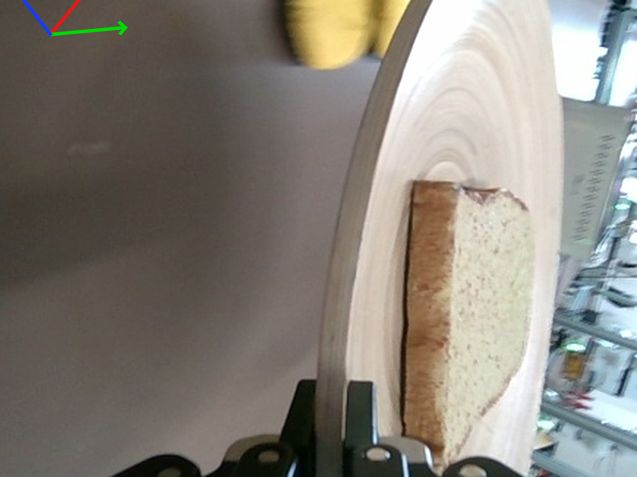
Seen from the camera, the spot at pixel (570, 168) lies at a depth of 84.1 cm.
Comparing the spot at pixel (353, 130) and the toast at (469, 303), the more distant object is the spot at pixel (353, 130).
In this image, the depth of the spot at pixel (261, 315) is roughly 42.5 cm.
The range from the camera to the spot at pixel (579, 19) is 111.7 cm.
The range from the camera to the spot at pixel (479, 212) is 24.6 cm.
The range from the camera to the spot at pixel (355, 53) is 39.4 cm.
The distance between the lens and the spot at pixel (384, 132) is 15.2 cm.
